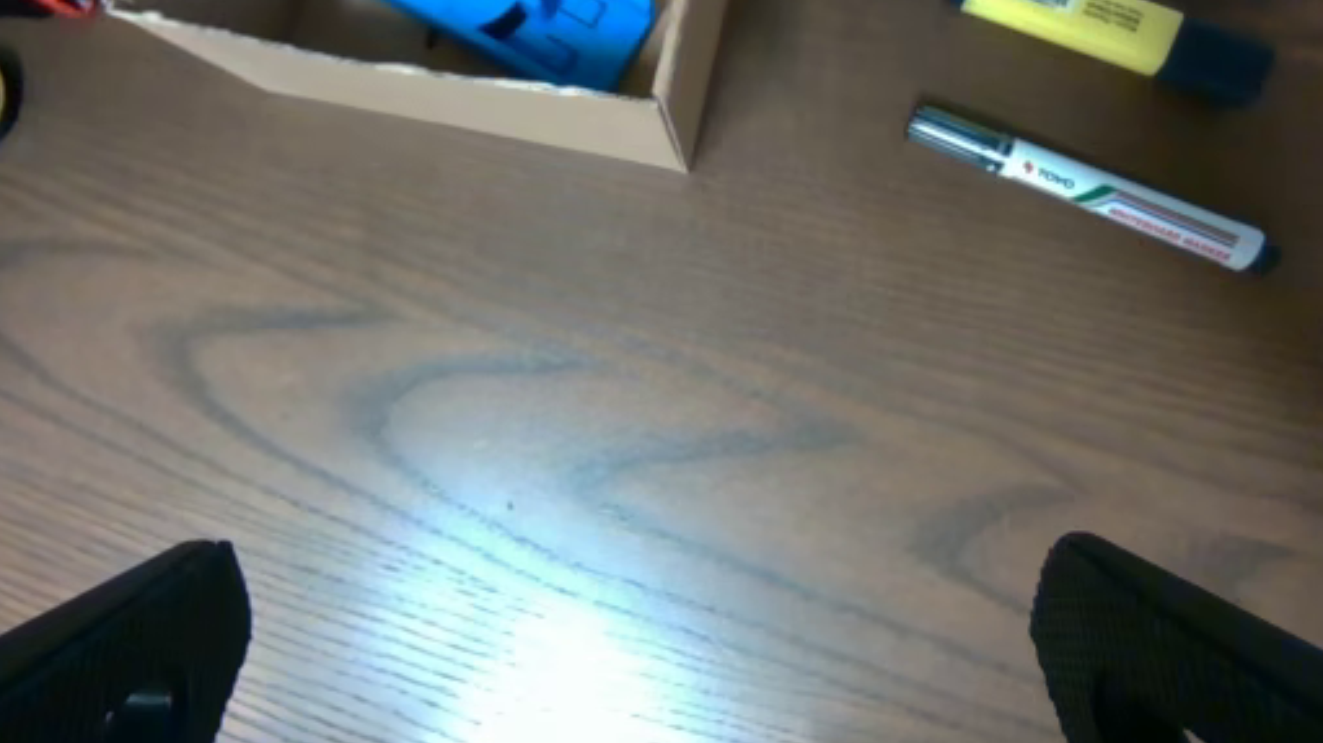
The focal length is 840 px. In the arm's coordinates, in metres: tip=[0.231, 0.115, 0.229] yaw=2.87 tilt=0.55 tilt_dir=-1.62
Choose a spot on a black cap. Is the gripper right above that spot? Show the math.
Black cap: at (1218, 66)
Going straight down, the gripper lands at: (714, 444)
Gap right in the image ≈ 0.184 m
Gap up in the image ≈ 0.138 m
Image right, in the arm's axes = (cos(yaw), sin(yaw)) = (cos(2.87), sin(2.87)) = (-0.963, 0.268)
Image up, in the arm's axes = (-sin(yaw), cos(yaw)) = (-0.268, -0.963)
Move = gap right × image right + gap up × image up = 0.184 × (-0.963, 0.268) + 0.138 × (-0.268, -0.963) = (-0.214, -0.084) m
Goal = tip + move = (0.231, 0.115) + (-0.214, -0.084) = (0.017, 0.031) m
Length of the move = √((-0.214)² + (-0.084)²) = 0.230 m
Lined up (within 0.02 m)? 0.230 ≥ 0.02, so no
